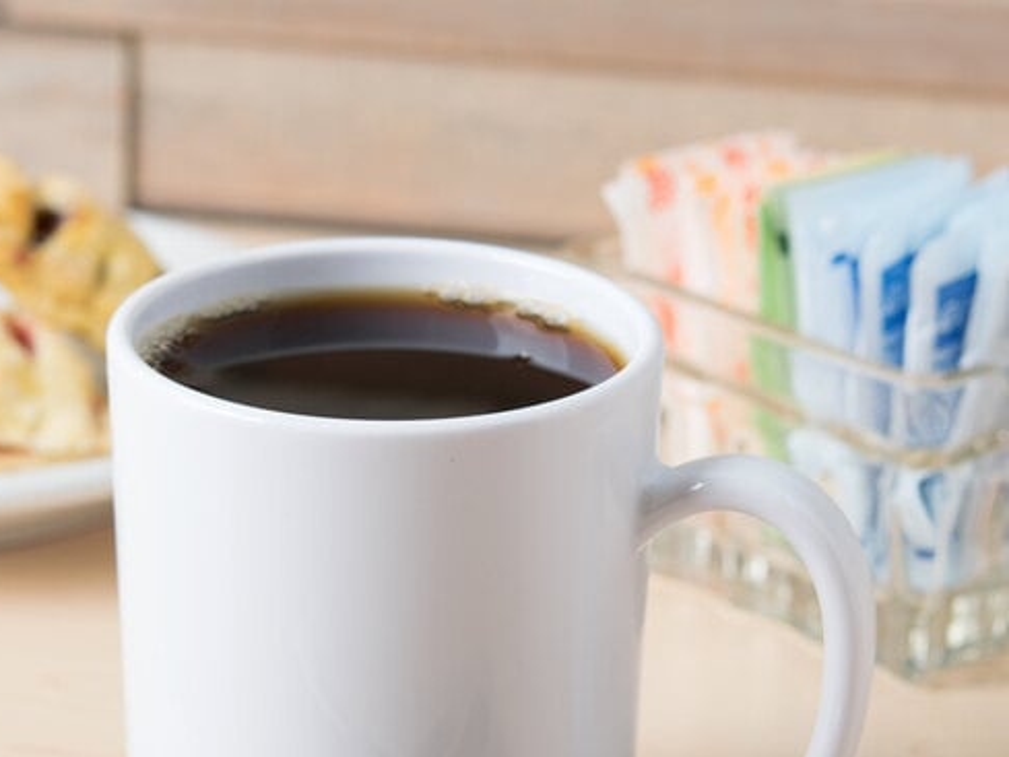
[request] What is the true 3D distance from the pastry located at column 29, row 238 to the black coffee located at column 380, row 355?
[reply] roughly 17.7 centimetres
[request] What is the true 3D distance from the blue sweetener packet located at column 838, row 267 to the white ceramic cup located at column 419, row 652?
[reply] roughly 15.2 centimetres
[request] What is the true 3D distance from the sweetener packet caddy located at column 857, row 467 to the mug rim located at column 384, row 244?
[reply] roughly 12.2 centimetres
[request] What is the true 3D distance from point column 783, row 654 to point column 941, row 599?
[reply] roughly 3.4 centimetres
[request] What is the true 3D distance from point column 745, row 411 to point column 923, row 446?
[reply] roughly 4.7 centimetres
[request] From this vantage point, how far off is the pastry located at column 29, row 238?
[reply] roughly 68.1 centimetres
